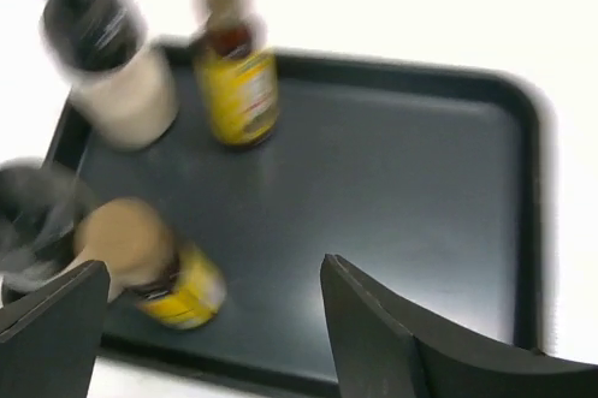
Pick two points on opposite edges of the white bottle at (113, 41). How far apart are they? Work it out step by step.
True span ≈ 5.6 cm
Edges: (63, 72), (141, 24)
Apparent span = √((141 - 63)² + (72 - 24)²) = 92 px
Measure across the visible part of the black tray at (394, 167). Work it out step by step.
True span ≈ 23.7 cm
Edges: (284, 396), (305, 56)
Apparent span = √((305 - 284)² + (396 - 56)²) = 341 px
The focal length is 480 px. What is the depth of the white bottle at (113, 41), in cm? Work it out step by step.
Depth = focal length · true span / apparent span = 480 · 5.6 / 92 = 29.2 cm
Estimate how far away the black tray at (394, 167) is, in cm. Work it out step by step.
Depth = focal length · true span / apparent span = 480 · 23.7 / 341 = 33.4 cm
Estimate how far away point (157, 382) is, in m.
0.308
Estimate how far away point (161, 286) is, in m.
0.220
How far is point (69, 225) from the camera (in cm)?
23.4
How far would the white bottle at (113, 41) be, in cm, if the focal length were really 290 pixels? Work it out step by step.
Depth = focal length · true span / apparent span = 290 · 5.6 / 92 = 17.7 cm
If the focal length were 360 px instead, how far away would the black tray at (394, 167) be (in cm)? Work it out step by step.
Depth = focal length · true span / apparent span = 360 · 23.7 / 341 = 25.0 cm
